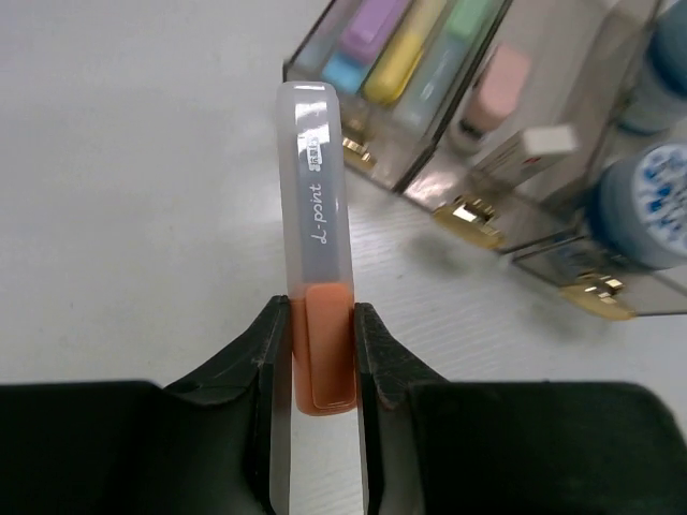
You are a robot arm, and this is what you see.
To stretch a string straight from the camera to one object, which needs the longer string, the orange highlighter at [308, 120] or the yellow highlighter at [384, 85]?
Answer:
the yellow highlighter
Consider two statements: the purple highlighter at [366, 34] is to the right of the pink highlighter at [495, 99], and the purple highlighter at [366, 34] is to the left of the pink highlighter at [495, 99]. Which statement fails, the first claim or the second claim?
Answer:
the first claim
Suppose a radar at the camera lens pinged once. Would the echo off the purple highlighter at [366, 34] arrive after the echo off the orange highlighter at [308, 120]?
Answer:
yes
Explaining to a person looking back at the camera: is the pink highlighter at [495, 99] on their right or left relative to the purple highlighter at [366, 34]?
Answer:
left
